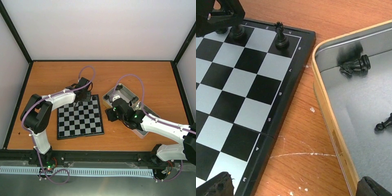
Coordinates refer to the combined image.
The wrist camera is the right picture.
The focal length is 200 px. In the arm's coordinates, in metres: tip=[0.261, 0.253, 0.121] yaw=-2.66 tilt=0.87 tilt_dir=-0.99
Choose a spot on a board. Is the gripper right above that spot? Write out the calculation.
Board: at (208, 96)
Spot straight below the gripper: (310, 189)
Offset right in the picture ≈ -0.113 m
Offset up in the picture ≈ 0.101 m
Picture right, in the arm's axes = (cos(yaw), sin(yaw)) = (cos(-2.66), sin(-2.66)) = (-0.886, -0.463)
Picture up, in the arm's axes = (-sin(yaw), cos(yaw)) = (0.463, -0.886)
Move = offset right × picture right + offset up × picture up = -0.113 × (-0.886, -0.463) + 0.101 × (0.463, -0.886) = (0.147, -0.037) m
New position = tip + move = (0.261, 0.253) + (0.147, -0.037) = (0.408, 0.216) m
Distance to move = √(0.147² + (-0.037)²) = 0.152 m
Lined up (within 0.02 m)? 0.152 ≥ 0.02, so no
